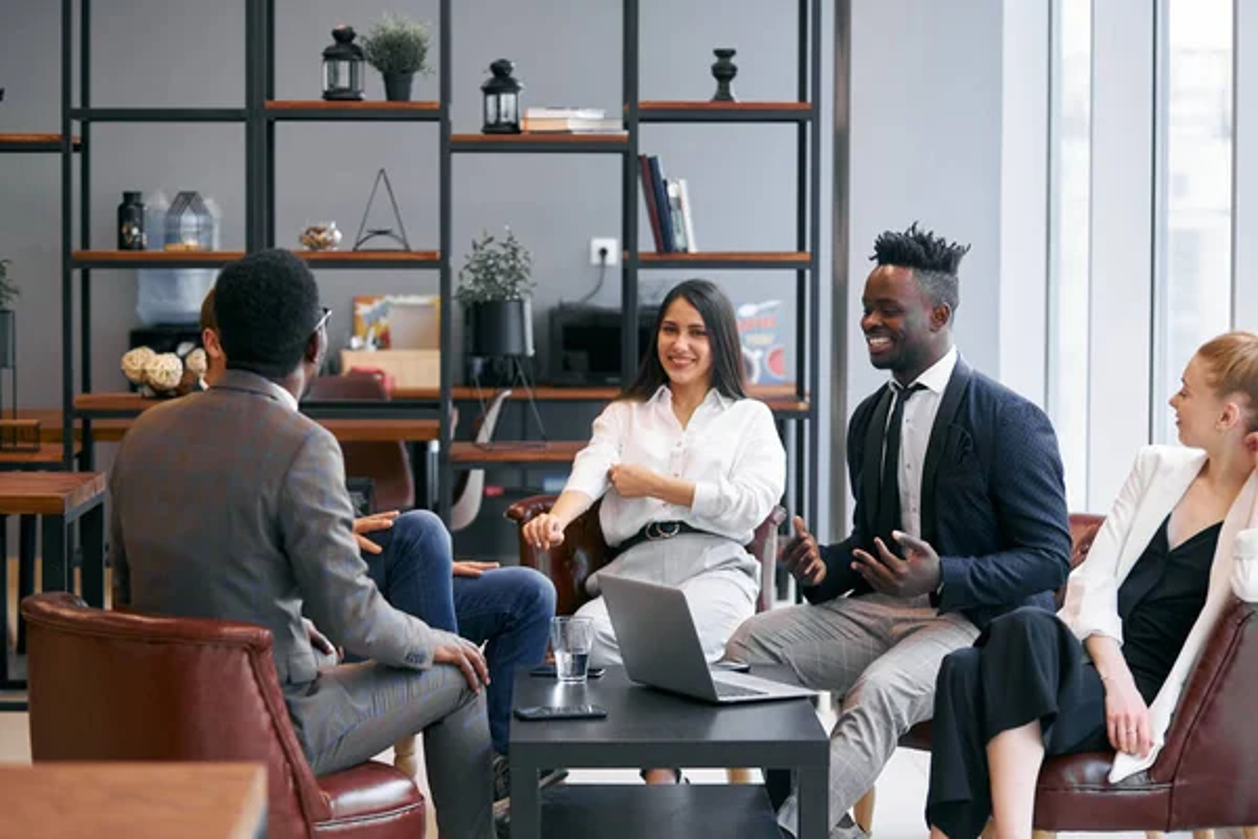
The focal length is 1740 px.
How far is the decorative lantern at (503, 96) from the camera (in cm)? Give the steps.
Opposite edges: (501, 58), (501, 134)
True span ≈ 25.8 cm
Span in pixels = 134 − 58 = 76 px
Depth = focal length × true span / span in pixels = 1740 × 25.8 / 76 = 590.7 cm
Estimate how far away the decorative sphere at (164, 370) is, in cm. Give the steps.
Opposite edges: (164, 353), (164, 392)
True span ≈ 13.4 cm
Span in pixels = 392 − 353 = 39 px
Depth = focal length × true span / span in pixels = 1740 × 13.4 / 39 = 597.8 cm
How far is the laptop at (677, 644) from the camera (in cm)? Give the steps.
Opposite edges: (616, 641), (816, 693)
True span ≈ 37.1 cm
Span in pixels = √((816 − 616)² + (693 − 641)²) = 207 px
Depth = focal length × true span / span in pixels = 1740 × 37.1 / 207 = 311.9 cm
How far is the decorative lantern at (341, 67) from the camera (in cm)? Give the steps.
Opposite edges: (343, 25), (343, 101)
True span ≈ 25.9 cm
Span in pixels = 101 − 25 = 76 px
Depth = focal length × true span / span in pixels = 1740 × 25.9 / 76 = 593.0 cm
